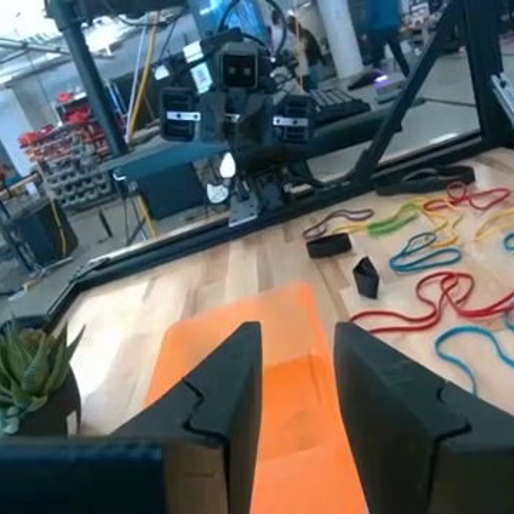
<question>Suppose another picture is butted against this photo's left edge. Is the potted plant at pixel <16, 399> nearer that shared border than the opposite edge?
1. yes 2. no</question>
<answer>1.</answer>
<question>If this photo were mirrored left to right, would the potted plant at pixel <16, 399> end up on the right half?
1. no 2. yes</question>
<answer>2.</answer>
